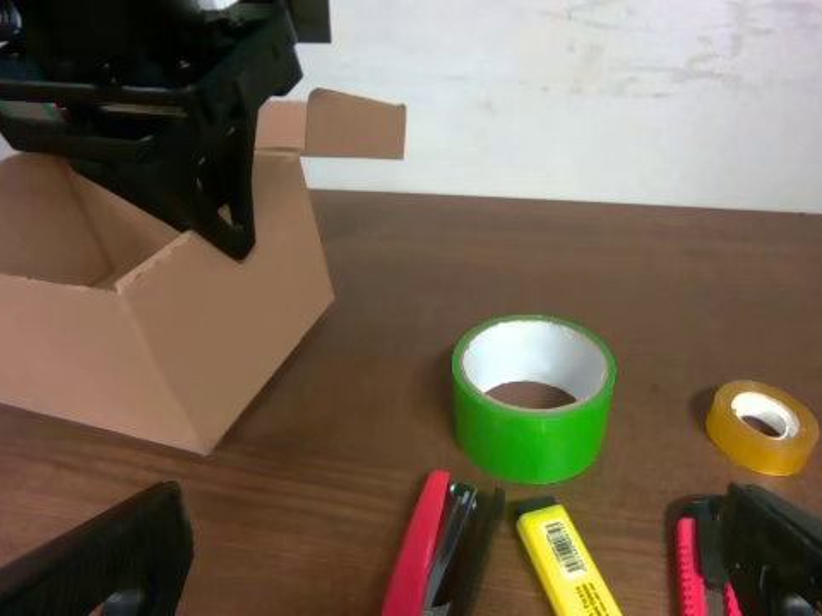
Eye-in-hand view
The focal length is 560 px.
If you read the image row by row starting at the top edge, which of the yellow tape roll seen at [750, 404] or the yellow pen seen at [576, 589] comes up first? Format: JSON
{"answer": "the yellow tape roll"}
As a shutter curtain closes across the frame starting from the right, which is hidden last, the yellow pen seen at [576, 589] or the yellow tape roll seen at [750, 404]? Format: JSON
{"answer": "the yellow pen"}
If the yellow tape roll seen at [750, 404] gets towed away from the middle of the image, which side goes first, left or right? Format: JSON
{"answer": "right"}
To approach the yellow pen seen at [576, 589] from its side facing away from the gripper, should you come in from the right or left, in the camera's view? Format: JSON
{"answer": "right"}
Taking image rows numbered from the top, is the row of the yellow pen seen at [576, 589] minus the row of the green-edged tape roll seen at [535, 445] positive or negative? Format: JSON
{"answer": "positive"}
